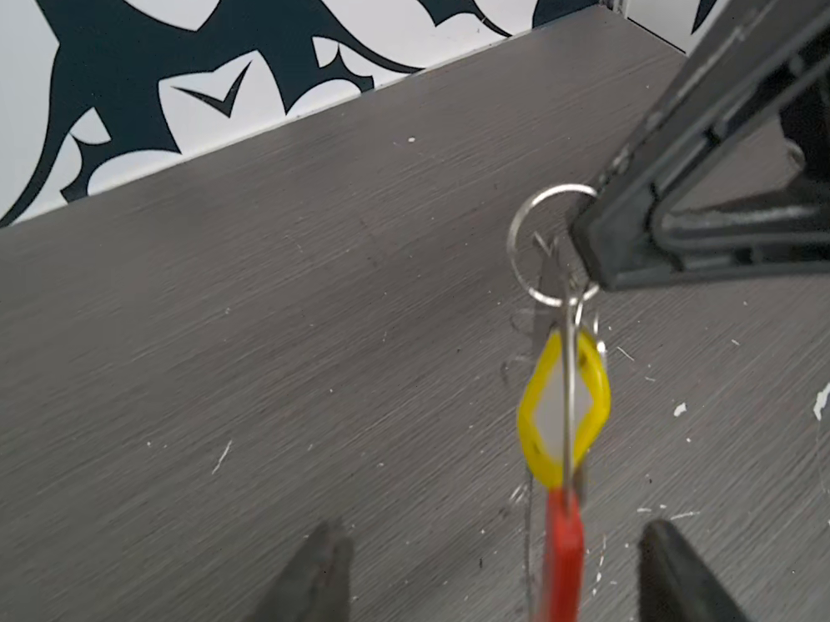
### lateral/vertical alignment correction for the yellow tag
2.2 cm to the right and 0.9 cm up

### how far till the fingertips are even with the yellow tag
3.2 cm

